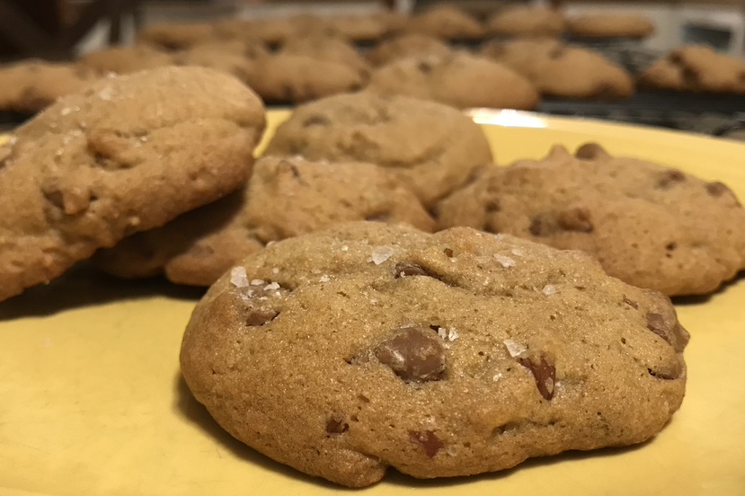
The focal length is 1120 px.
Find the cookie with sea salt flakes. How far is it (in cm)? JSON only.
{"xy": [430, 355], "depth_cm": 15.2}
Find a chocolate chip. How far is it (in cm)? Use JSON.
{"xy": [413, 355], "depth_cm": 15.2}
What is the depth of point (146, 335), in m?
0.19
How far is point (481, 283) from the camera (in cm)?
16.4
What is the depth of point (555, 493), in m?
0.15
